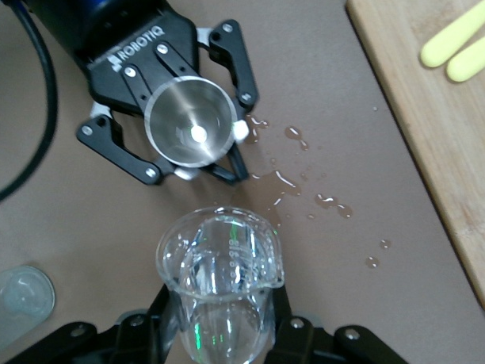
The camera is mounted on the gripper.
Q1. Estimate the camera's range to pixel (275,183). Report lengths in cm. A rough figure will do.
A1. 31cm

Q2. What's the z-distance of pixel (131,32) from the camera? Report lengths in cm. A rough figure will do.
A2. 17cm

Q3. Can you tell how far pixel (475,290) is from the camera? Report lengths in cm. A rough figure will do.
A3. 28cm

